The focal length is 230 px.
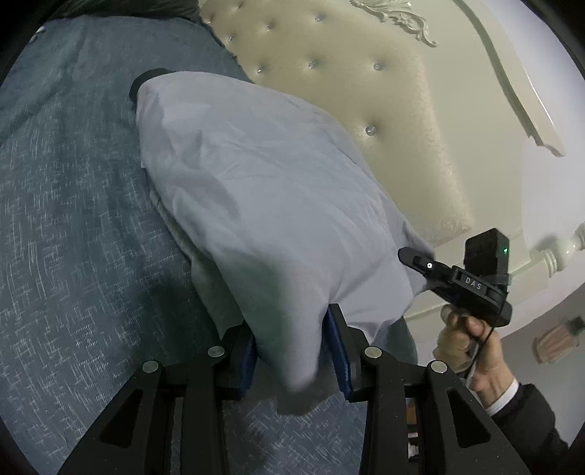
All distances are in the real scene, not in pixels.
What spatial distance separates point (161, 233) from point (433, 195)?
402mm

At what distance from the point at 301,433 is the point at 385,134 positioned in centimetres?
45.0

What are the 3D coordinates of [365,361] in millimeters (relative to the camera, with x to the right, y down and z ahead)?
(27, 41, 73)

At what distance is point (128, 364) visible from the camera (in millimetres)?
117

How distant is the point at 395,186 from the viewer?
0.360 meters

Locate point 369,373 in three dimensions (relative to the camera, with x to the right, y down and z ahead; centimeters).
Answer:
(2.8, 4.4, 7.0)

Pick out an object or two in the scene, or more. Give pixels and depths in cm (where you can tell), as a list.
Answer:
- cream tufted headboard (366, 91): 32.2 cm
- pale grey garment (274, 190)
- blue bed cover (73, 219)

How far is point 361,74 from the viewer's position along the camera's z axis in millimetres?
310

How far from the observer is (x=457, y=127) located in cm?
27.0

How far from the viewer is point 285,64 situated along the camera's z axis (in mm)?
370

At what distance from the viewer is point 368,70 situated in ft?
0.986

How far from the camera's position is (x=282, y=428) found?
164 millimetres

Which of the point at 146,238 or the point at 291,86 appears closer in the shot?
the point at 146,238

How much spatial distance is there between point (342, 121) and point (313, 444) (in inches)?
19.35

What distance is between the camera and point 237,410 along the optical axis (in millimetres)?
151

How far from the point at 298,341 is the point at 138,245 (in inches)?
6.15

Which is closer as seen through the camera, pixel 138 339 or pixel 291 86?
pixel 138 339

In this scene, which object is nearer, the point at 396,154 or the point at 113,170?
the point at 113,170
